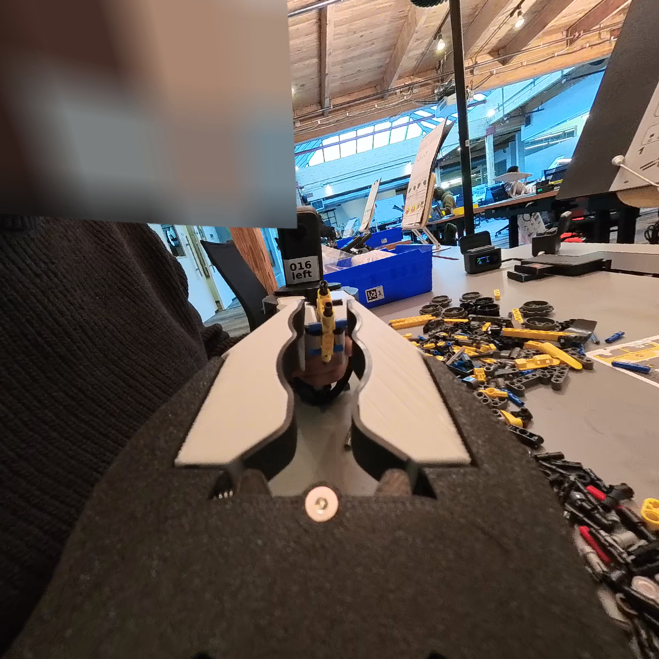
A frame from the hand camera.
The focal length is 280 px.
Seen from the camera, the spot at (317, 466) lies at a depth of 0.232 m.
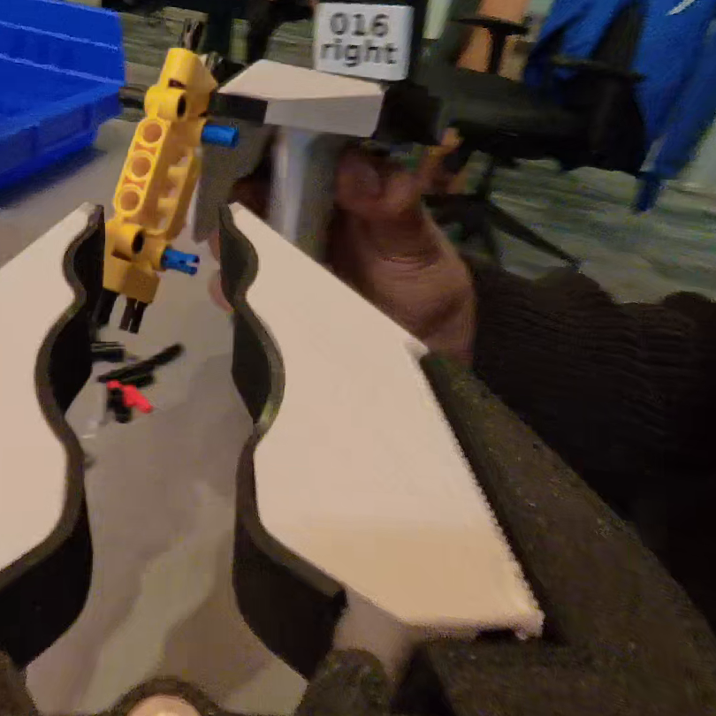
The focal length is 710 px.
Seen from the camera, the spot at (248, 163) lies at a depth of 0.247 m.
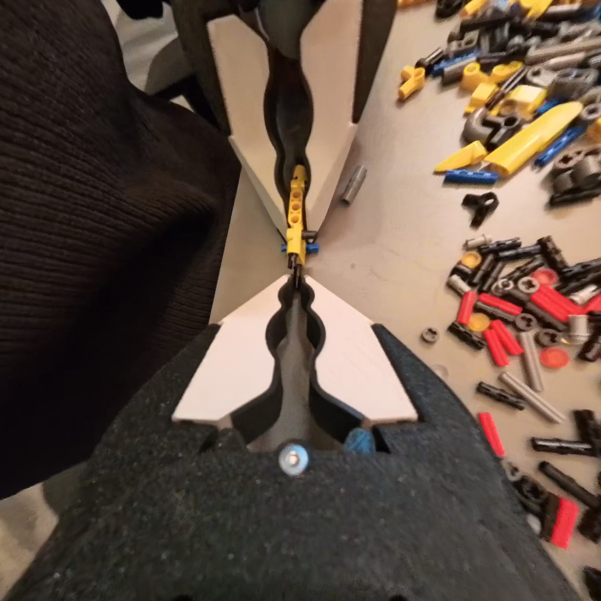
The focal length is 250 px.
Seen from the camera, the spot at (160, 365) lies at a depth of 0.210 m.
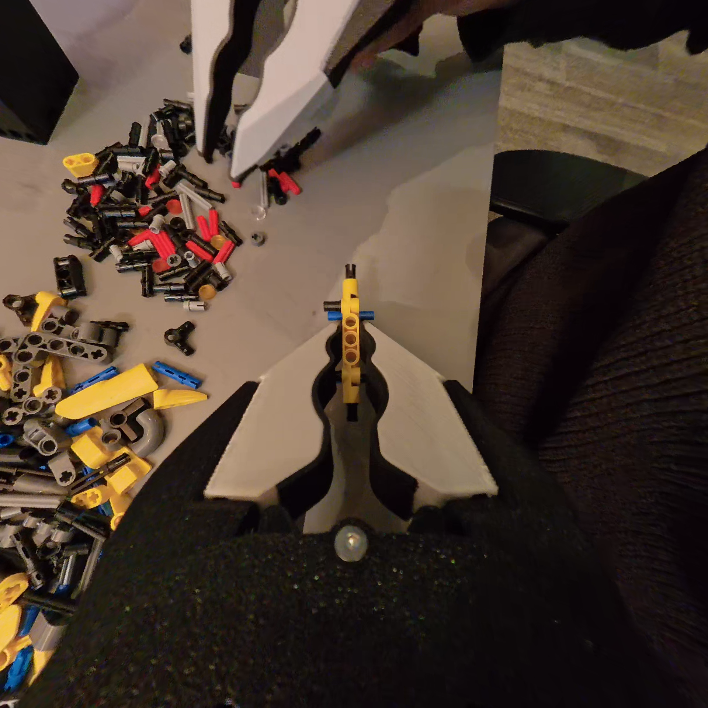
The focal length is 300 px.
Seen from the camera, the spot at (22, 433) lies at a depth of 0.132 m.
